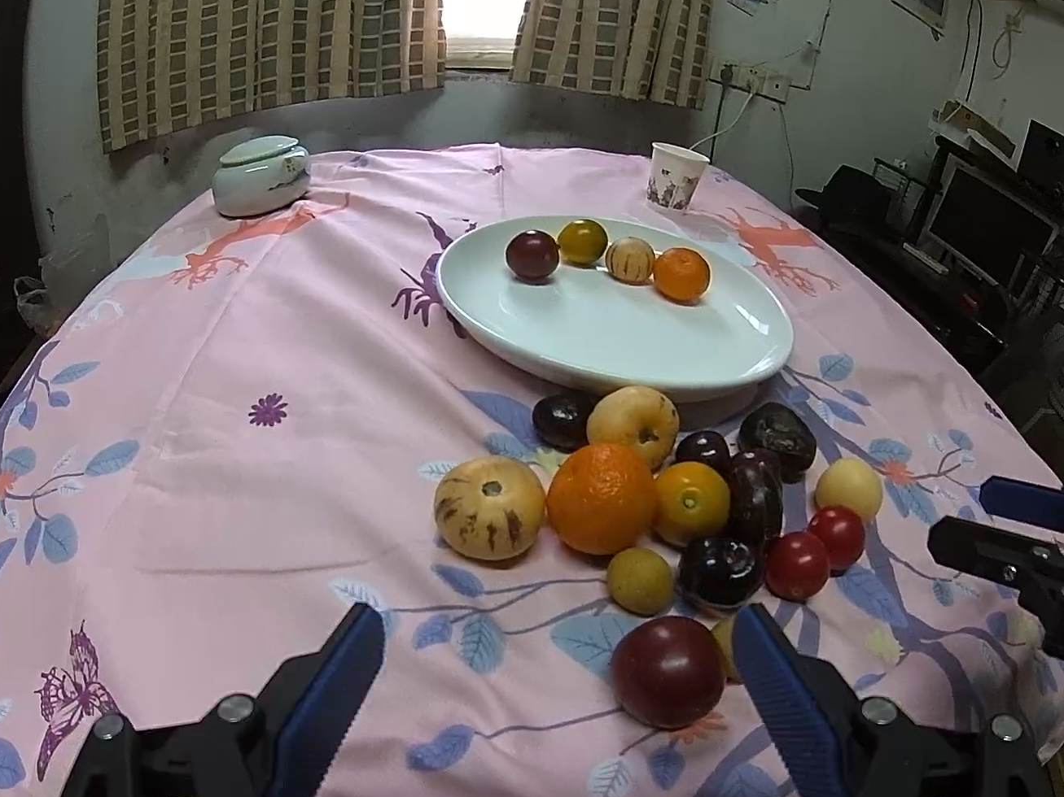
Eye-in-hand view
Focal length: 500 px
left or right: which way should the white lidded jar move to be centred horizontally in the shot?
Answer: Right
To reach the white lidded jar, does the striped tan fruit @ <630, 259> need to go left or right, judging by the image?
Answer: Left
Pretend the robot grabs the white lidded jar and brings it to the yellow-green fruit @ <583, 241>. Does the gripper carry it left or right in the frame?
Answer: Right
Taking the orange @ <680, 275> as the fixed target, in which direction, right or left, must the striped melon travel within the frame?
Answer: Right
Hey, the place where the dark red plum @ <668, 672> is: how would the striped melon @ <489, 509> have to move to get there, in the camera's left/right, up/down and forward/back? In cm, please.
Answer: Right: 6.2 cm, then down: 5.0 cm, then back: 4.2 cm
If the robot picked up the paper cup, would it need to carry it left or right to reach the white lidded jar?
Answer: Left
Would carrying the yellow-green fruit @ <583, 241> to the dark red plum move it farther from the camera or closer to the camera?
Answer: Closer
